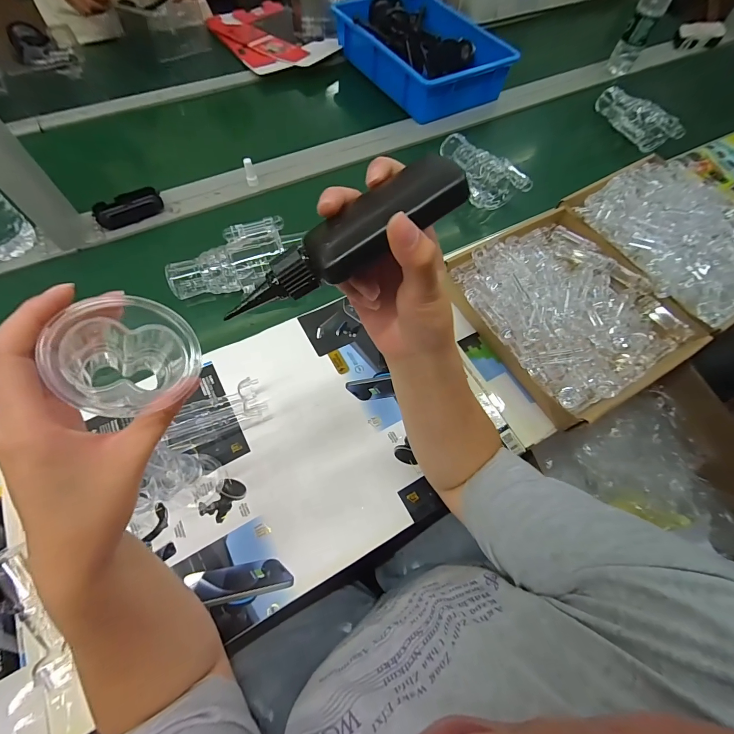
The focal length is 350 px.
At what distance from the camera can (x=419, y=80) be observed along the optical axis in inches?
29.04

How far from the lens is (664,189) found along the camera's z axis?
0.629 meters

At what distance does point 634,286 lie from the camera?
0.556 metres

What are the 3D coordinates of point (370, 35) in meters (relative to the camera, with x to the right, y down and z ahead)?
(0.009, -0.775, 0.814)

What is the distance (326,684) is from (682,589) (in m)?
0.275

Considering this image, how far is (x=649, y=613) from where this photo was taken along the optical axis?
0.197 m

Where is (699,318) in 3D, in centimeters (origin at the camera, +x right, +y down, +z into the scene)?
(49.5, -7.2, 52.1)

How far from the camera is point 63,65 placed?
730 millimetres

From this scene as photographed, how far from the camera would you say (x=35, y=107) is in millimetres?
841

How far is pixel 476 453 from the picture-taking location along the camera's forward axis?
0.336m

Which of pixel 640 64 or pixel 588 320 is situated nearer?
pixel 588 320

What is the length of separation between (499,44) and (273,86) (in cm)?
56.1

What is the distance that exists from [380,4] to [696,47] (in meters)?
1.040

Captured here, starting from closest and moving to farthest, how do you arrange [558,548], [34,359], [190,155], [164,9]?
[34,359]
[558,548]
[164,9]
[190,155]

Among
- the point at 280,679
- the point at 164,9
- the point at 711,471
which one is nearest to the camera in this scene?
the point at 280,679

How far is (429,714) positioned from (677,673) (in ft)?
0.505

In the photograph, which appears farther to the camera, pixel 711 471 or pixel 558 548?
pixel 711 471

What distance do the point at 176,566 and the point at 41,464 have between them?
0.291 m

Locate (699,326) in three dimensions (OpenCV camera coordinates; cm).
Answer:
(48.9, -5.9, 51.6)

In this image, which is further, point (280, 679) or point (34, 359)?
point (280, 679)

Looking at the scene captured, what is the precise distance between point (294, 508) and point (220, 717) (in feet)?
0.611

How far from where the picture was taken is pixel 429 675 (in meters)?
0.271

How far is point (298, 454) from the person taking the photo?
45.9 cm
